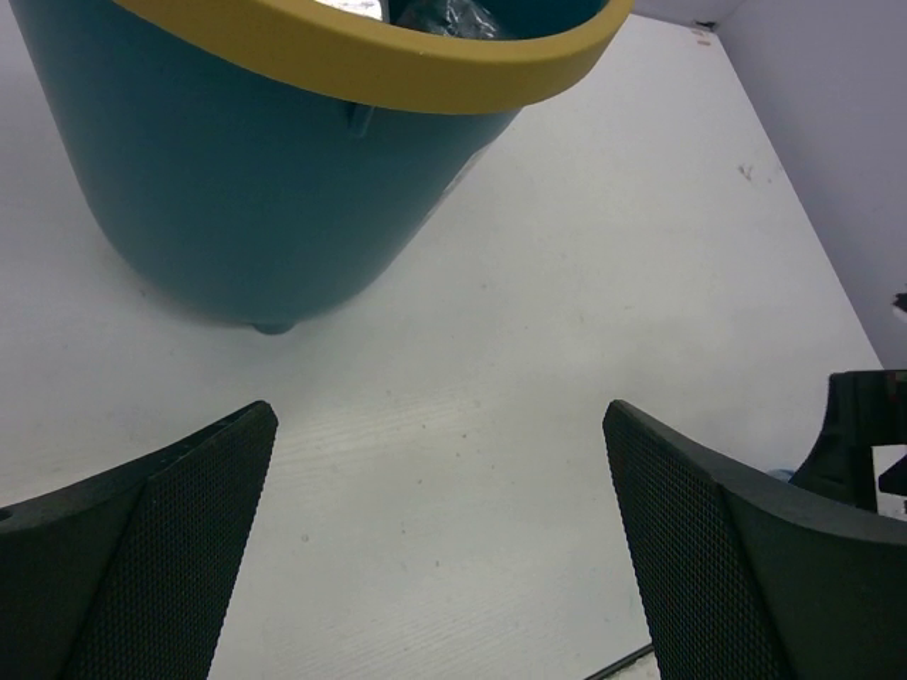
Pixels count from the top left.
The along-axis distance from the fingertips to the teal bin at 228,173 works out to 10 cm.
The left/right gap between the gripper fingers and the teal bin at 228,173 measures 8 cm to the left.
